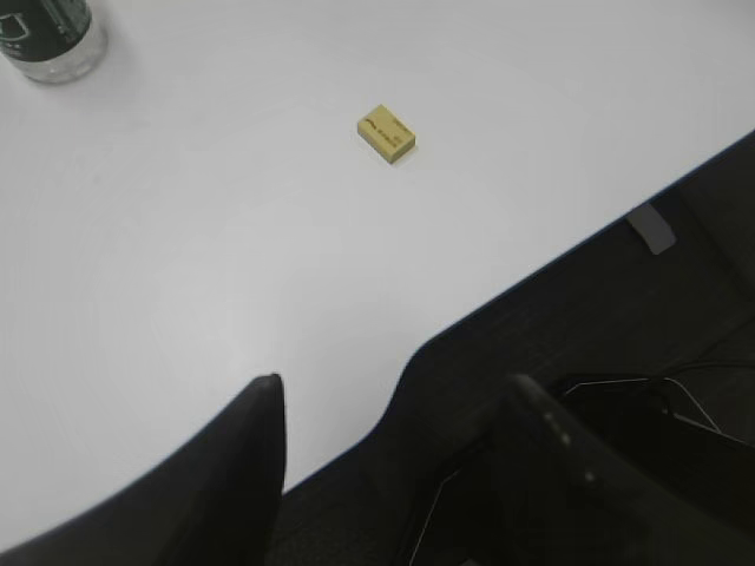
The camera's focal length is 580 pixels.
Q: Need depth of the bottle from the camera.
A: approximately 33.4 cm
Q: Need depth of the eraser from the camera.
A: approximately 35.2 cm
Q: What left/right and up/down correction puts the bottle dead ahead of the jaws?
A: left: 18.9 cm, up: 7.4 cm
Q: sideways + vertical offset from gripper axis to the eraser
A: left: 0.2 cm, up: 2.5 cm
